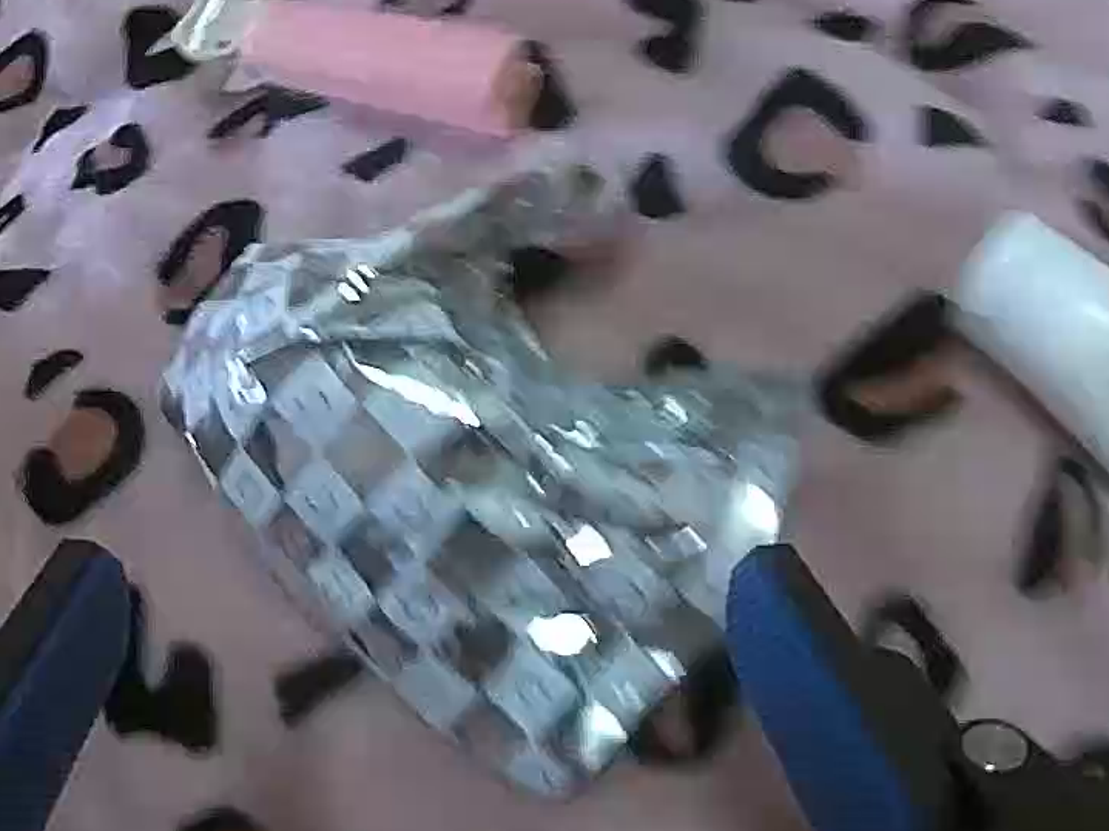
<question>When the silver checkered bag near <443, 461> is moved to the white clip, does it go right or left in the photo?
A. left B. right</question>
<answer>A</answer>
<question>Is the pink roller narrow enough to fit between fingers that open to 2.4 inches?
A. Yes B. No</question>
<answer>A</answer>
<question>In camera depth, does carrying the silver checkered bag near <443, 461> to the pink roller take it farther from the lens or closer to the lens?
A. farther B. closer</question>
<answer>A</answer>
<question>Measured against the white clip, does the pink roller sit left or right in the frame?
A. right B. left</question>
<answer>A</answer>
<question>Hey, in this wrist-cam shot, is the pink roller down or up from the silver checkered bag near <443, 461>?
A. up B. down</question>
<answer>A</answer>
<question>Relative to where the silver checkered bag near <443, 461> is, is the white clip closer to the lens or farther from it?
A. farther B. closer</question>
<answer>A</answer>
